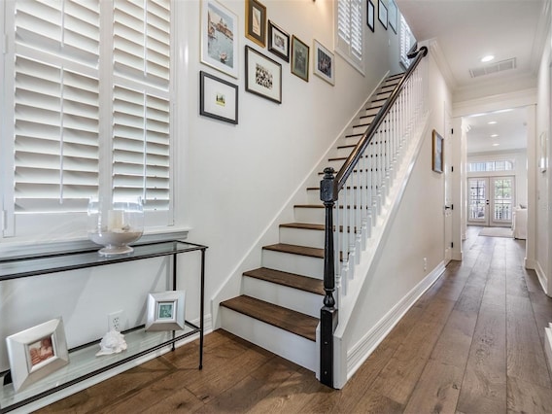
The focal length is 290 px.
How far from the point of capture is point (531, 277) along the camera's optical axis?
386 centimetres

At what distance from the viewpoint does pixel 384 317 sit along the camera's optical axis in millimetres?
2241

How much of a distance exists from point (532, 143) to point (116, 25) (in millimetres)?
5359

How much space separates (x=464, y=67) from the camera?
4.30m

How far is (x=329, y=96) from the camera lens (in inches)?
138

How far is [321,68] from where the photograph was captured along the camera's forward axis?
330 cm

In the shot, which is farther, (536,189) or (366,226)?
(536,189)

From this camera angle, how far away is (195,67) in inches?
79.4

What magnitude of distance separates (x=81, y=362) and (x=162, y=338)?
0.42 m

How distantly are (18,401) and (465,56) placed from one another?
17.7ft

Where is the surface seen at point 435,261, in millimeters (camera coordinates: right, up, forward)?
(2073, -714, 3848)

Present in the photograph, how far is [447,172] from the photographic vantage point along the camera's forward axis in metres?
4.70

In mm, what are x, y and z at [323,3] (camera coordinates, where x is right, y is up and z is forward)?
(536, 2335, 3347)

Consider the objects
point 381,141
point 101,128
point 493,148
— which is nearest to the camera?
point 101,128

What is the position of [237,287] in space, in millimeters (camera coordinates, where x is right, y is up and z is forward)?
(-316, -653, 2354)

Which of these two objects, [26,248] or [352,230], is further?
[352,230]

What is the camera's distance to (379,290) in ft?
7.13

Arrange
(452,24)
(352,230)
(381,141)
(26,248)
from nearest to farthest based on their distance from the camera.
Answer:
(26,248), (352,230), (381,141), (452,24)

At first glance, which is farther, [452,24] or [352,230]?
[452,24]

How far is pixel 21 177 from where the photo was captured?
4.33 feet

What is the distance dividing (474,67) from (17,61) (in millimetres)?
5222

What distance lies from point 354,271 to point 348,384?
65 cm

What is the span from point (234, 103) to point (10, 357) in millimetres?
1971
